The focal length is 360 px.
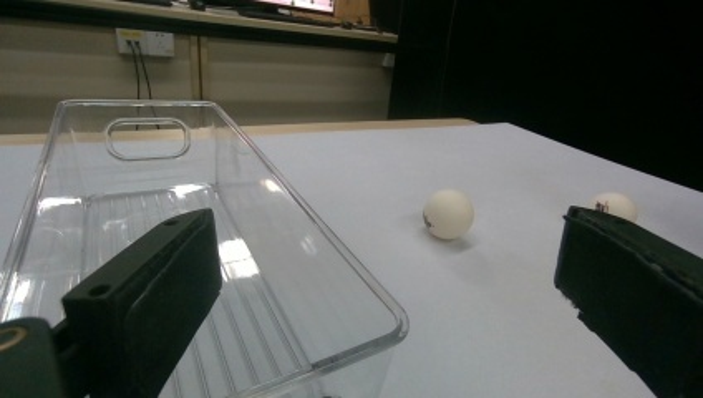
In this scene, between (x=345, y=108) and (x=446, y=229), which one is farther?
(x=345, y=108)

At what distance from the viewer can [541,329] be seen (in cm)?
21.8

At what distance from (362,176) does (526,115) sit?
0.94 m

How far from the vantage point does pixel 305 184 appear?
1.139 feet

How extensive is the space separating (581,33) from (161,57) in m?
1.33

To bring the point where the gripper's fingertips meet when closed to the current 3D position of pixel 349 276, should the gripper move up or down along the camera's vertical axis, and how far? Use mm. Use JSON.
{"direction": "down", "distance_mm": 21}

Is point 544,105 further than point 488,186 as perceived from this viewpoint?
Yes

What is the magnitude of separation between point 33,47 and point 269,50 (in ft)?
2.48

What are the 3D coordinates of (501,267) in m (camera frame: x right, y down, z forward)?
(0.112, 0.052, 0.270)

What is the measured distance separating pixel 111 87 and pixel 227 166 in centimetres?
127.0

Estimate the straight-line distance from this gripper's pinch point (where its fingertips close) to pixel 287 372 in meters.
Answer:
0.10

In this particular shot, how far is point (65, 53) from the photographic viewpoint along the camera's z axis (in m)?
1.13

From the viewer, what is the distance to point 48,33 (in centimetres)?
109.4

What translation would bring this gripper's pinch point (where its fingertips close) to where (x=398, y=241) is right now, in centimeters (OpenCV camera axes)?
(2.7, 2.5, 16.8)

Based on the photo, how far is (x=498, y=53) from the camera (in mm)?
1204

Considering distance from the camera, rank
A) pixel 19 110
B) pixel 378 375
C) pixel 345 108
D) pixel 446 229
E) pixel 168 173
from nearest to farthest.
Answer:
1. pixel 378 375
2. pixel 446 229
3. pixel 168 173
4. pixel 19 110
5. pixel 345 108

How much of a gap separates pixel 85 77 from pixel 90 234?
126.0 centimetres

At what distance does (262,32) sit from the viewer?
140.2 cm

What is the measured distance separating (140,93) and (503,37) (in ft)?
4.20

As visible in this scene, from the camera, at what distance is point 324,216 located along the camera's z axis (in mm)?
301

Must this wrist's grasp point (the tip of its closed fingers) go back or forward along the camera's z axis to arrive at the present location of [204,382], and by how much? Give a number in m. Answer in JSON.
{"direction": "forward", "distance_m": 0.046}

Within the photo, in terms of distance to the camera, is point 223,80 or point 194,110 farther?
point 223,80

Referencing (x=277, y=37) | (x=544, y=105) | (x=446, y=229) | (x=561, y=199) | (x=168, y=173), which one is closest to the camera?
(x=446, y=229)

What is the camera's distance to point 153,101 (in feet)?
0.89

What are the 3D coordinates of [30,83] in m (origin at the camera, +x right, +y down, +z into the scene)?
(-1.004, -0.361, 1.117)

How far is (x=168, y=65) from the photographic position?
4.282 feet

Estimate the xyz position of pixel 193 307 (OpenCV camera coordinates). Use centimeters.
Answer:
(-3.3, 2.2, 7.3)
